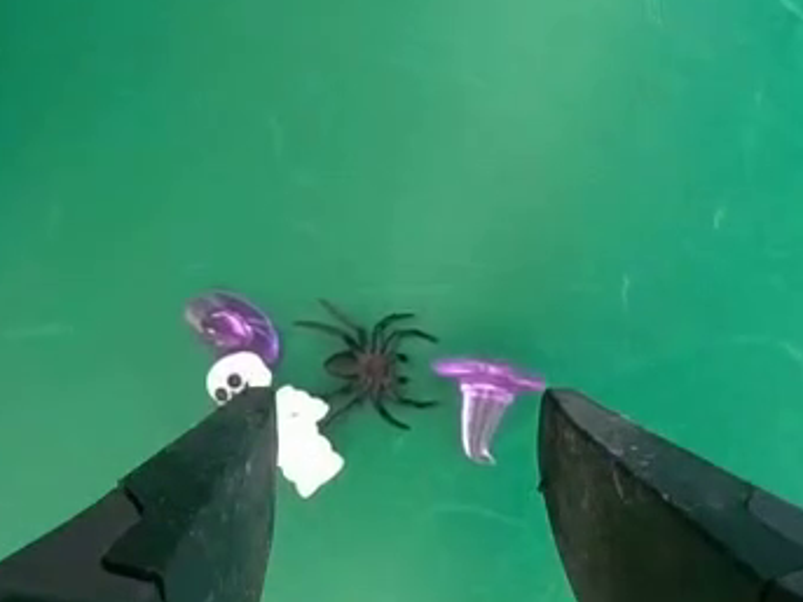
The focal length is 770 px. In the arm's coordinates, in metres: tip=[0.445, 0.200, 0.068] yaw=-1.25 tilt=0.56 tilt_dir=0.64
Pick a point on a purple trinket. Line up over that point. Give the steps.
Purple trinket: at (230, 322)
Where the gripper would land: (455, 432)
Offset right in the picture: about -0.051 m
Offset up in the picture: about 0.025 m
Picture right, in the arm's axes = (cos(yaw), sin(yaw)) = (cos(-1.25), sin(-1.25)) = (0.315, -0.949)
Picture up, in the arm's axes = (-sin(yaw), cos(yaw)) = (0.949, 0.315)
Move = offset right * picture right + offset up * picture up = -0.051 * (0.315, -0.949) + 0.025 * (0.949, 0.315) = (0.008, 0.056) m
Target = tip + move = (0.445, 0.200) + (0.008, 0.056) = (0.453, 0.256) m
Length of the move = sqrt(0.008^2 + 0.056^2) = 0.057 m
Lined up before the move (within 0.02 m)? 0.057 >= 0.02, so no
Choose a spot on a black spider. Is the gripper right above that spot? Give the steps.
Black spider: at (366, 364)
Where the gripper would land: (455, 432)
Offset right in the picture: about -0.019 m
Offset up in the picture: about 0.015 m
Picture right, in the arm's axes = (cos(yaw), sin(yaw)) = (cos(-1.25), sin(-1.25)) = (0.315, -0.949)
Picture up, in the arm's axes = (-sin(yaw), cos(yaw)) = (0.949, 0.315)
Move = offset right * picture right + offset up * picture up = -0.019 * (0.315, -0.949) + 0.015 * (0.949, 0.315) = (0.008, 0.023) m
Target = tip + move = (0.445, 0.200) + (0.008, 0.023) = (0.453, 0.223) m
Length of the move = sqrt(0.008^2 + 0.023^2) = 0.024 m
Lined up (within 0.02 m)? 0.024 >= 0.02, so no
